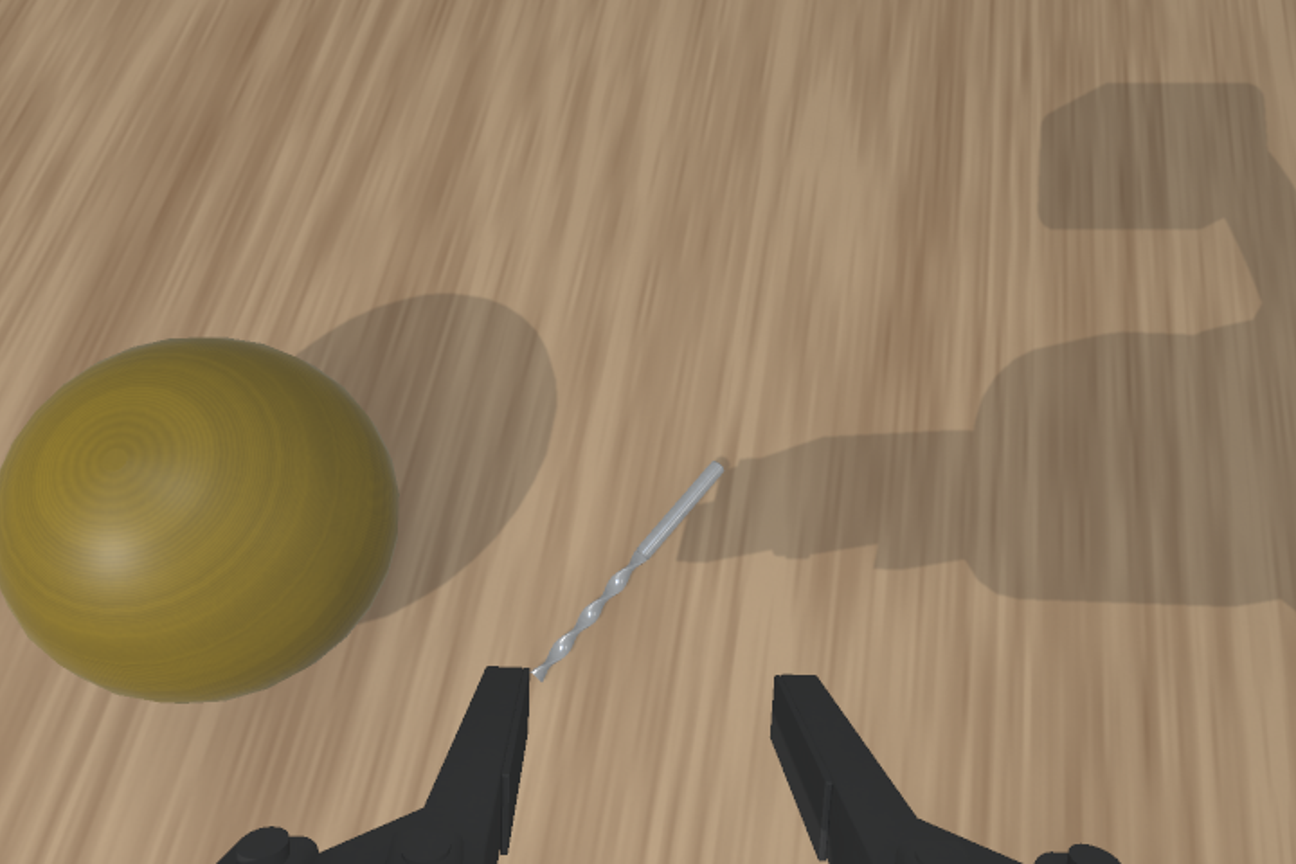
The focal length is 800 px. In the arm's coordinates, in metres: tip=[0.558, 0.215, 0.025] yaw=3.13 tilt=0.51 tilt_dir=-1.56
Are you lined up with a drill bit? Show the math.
Drill bit: pixel (636, 560)
Going straight down, the gripper lands at: (633, 709)
Gap right in the image ≈ 0.001 m
Gap up in the image ≈ 0.032 m
Image right, in the arm's axes = (cos(yaw), sin(yaw)) = (cos(3.13), sin(3.13)) = (-1.000, 0.012)
Image up, in the arm's axes = (-sin(yaw), cos(yaw)) = (-0.012, -1.000)
Move = gap right × image right + gap up × image up = 0.001 × (-1.000, 0.012) + 0.032 × (-0.012, -1.000) = (-0.001, -0.032) m
Goal = tip + move = (0.558, 0.215) + (-0.001, -0.032) = (0.557, 0.183) m
Length of the move = √((-0.001)² + (-0.032)²) = 0.032 m
Lined up (within 0.02 m)? 0.032 ≥ 0.02, so no
